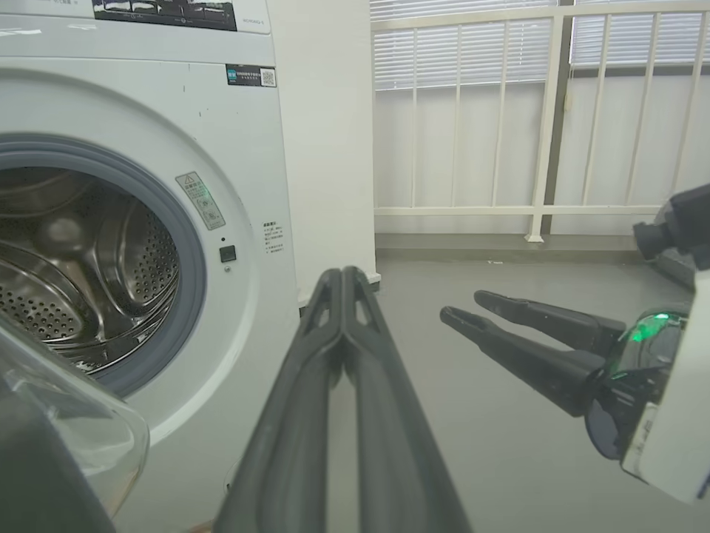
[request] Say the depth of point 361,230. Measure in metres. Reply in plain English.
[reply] It's about 1.40 m away.
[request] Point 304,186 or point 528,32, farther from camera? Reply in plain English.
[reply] I'd go with point 528,32.
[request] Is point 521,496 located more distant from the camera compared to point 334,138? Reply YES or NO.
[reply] NO
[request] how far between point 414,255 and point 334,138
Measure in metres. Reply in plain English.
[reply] Approximately 0.84 m.
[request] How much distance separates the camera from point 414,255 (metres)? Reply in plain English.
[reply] Roughly 1.88 m.
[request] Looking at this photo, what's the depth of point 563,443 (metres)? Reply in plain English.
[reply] It's 0.76 m away.
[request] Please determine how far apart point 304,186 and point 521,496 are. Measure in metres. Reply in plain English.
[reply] About 1.00 m, straight-line.
